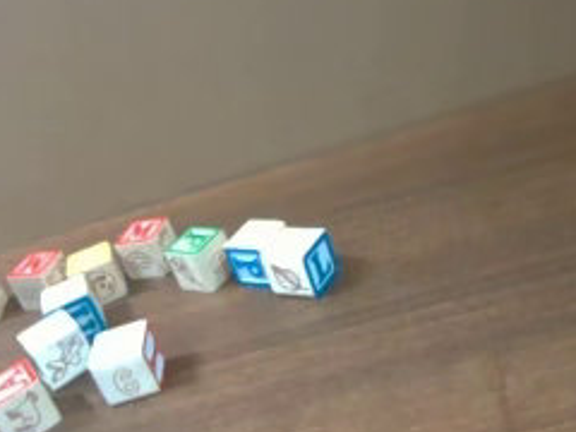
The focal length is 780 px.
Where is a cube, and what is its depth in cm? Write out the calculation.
Position in the image: (123, 358)
Opposite edges: (91, 375), (159, 352)
Apparent size = sqrt((159 - 91)**2 + (375 - 352)**2) = 72 px
Actual size ~ 3.7 cm
Depth = focal length * actual size / apparent size = 780 * 3.7 / 72 = 40.1 cm
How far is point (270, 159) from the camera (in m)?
0.638
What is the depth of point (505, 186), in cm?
50.3
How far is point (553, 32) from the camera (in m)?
0.610
